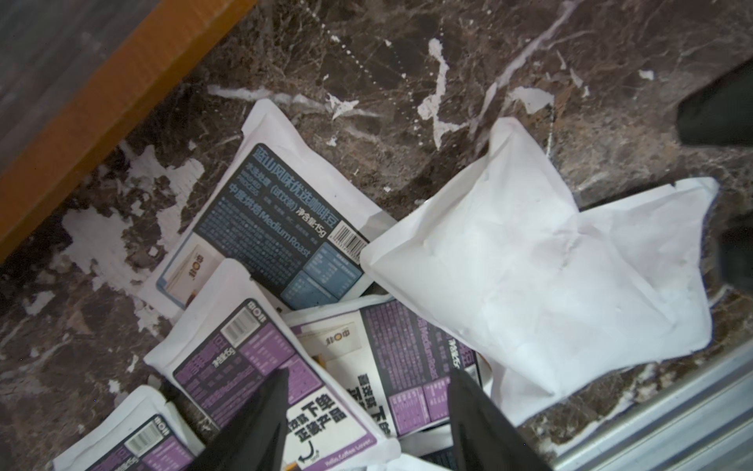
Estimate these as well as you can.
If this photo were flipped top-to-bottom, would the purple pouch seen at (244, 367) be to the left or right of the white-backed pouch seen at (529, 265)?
left
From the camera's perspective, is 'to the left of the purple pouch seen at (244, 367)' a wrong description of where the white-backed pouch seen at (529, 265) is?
yes
